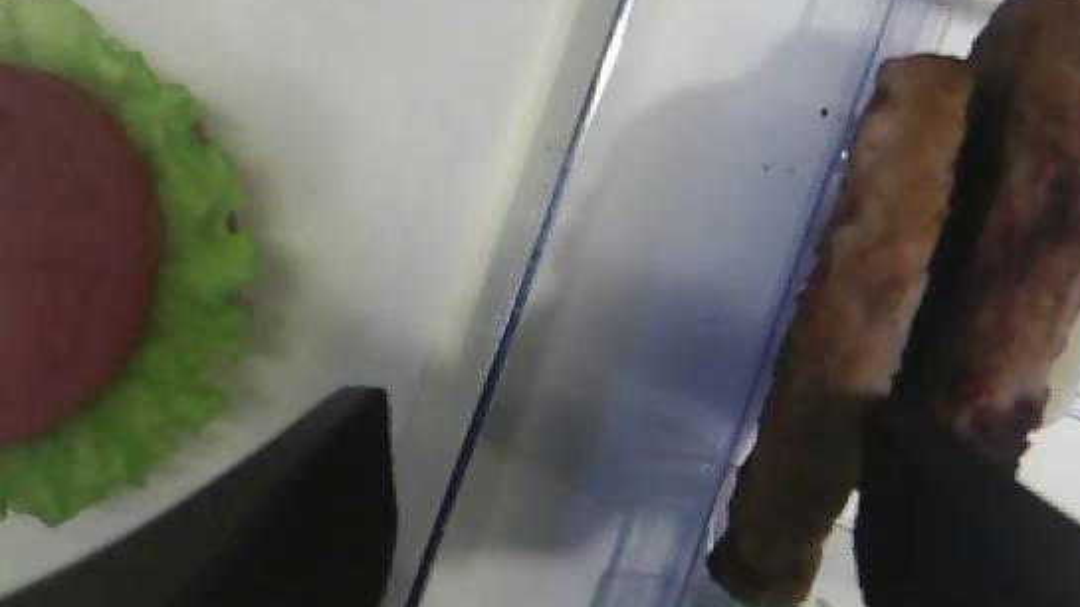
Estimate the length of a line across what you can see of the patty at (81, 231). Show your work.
Real span ≈ 6.6 cm
Endpoints: (81, 92), (81, 405)
Span in pixels = 405 - 92 = 313 px
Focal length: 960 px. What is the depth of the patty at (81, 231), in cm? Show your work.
Depth = focal length × real span / span in pixels = 960 × 6.6 / 313 = 20.2 cm
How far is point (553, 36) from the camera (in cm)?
22.1
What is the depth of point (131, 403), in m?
0.21
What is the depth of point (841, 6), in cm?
21.5
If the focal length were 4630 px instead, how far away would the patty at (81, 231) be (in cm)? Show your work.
Depth = focal length × real span / span in pixels = 4630 × 6.6 / 313 = 97.6 cm
